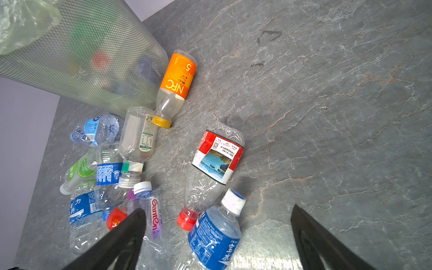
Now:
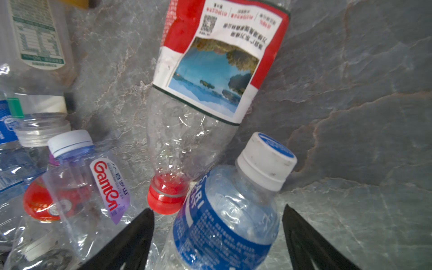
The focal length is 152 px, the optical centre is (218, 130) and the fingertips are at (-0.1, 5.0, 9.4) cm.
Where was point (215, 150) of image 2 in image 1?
[214, 197]
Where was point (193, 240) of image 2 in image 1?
[198, 233]
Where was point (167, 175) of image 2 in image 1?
[190, 208]
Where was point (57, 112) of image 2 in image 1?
[137, 171]
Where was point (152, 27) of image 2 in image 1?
[194, 138]
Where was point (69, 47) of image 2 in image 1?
[154, 141]
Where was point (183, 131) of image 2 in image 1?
[201, 185]
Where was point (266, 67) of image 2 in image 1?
[235, 162]
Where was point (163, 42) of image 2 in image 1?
[198, 148]
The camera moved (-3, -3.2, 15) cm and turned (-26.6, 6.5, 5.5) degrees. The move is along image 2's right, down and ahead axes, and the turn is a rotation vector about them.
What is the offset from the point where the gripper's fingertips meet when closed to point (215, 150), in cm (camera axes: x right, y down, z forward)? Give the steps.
In image 1: (214, 197)
Lens distortion: small, but non-square pixels can throw off triangulation
Depth by eye ≈ 10.6 cm
Right of the camera = (x − centre x) × depth ÷ focal length = (215 − 218) × 10.6 ÷ 152 = -0.2 cm
Down from the camera = (y − centre y) × depth ÷ focal length = (150 − 130) × 10.6 ÷ 152 = 1.4 cm
From the fingertips = (right, down, depth) − fingertips = (-0.2, 1.4, 10.6) − (-0.1, 5.0, 9.4) = (-0.1, -3.6, 1.2) cm
Between the fingers? no
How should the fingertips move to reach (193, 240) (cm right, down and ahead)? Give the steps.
In image 1: (198, 233)
Lens distortion: small
With the camera's turn undone = (198, 233) rotated by (26.6, -6.5, -5.5) degrees = (190, 153)
Disparity in y = 153 − 240 = -87 px
Pixels from centre = 153 − 130 = 23 px
Depth = (focal length × move down − pixels from centre × move ahead) ÷ disparity = (152 × (-3.2) − 23 × 15) ÷ (-87) = (-486.4 − 345) ÷ (-87) = -831.4 ÷ (-87) = 9.6 cm
Right of the camera ≈ -1.6 cm
Down from the camera ≈ 6.5 cm
From the fingertips = (right, down, depth) − fingertips = (-1.6, 6.5, 9.6) − (-0.1, 5.0, 9.4) = (-1.5, 1.5, 0.2) cm
Between the fingers? maybe
